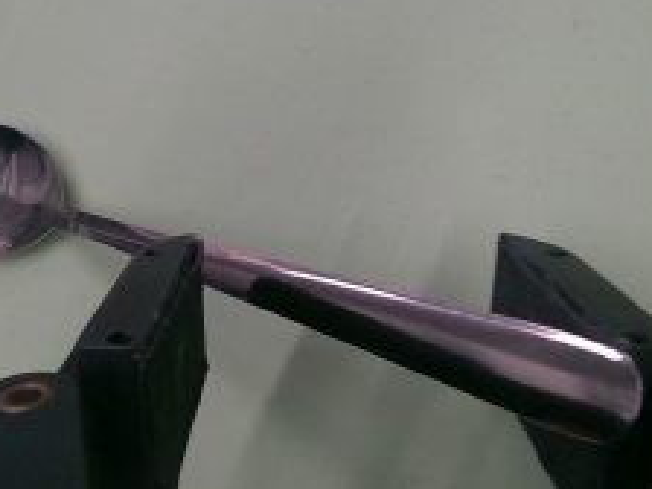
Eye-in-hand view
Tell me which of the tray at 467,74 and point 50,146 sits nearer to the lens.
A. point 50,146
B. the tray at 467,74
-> B
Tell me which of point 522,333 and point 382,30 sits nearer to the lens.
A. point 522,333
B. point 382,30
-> A
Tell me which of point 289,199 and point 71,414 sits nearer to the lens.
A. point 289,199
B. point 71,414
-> B
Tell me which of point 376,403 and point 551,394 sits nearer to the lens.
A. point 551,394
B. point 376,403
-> A
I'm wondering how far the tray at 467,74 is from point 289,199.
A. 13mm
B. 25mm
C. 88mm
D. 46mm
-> D
